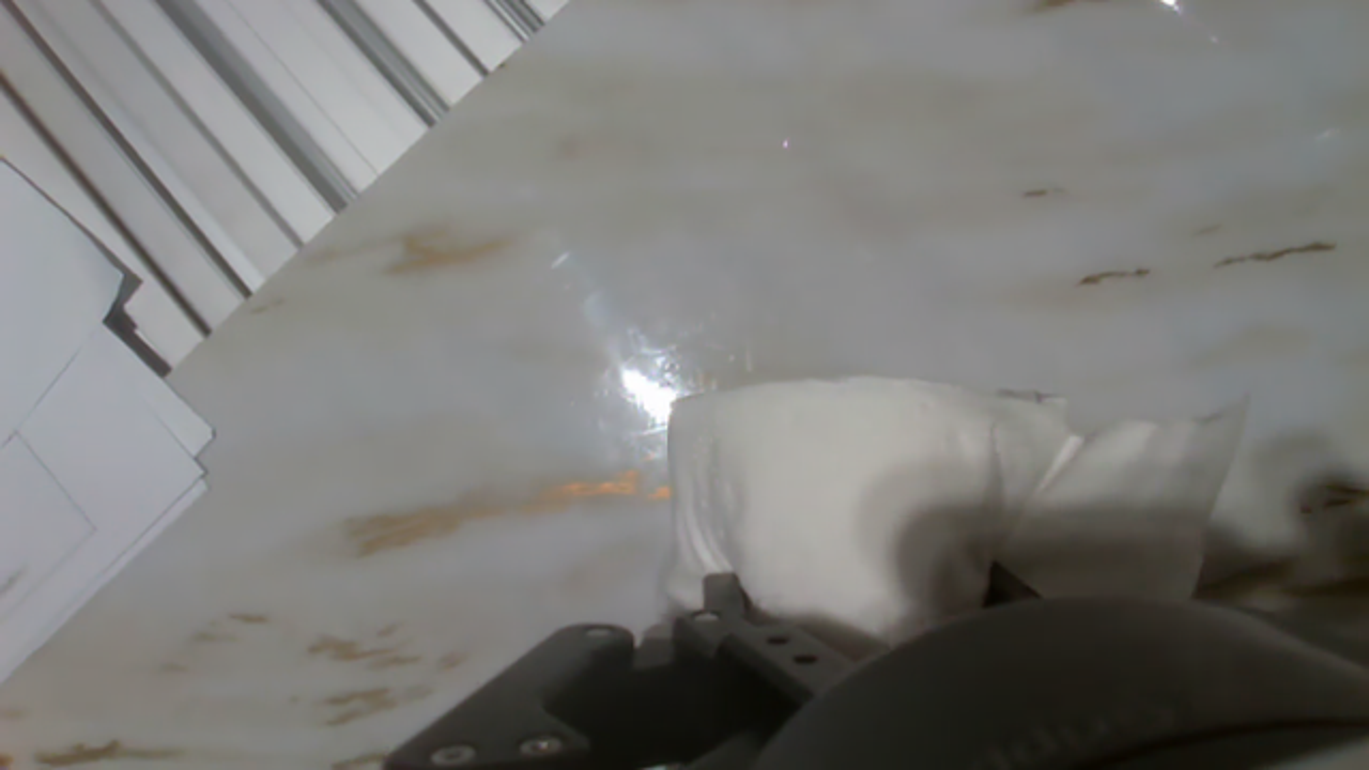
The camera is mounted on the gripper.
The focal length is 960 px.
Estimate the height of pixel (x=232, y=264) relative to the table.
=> 0.0 cm.
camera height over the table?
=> 32.8 cm.
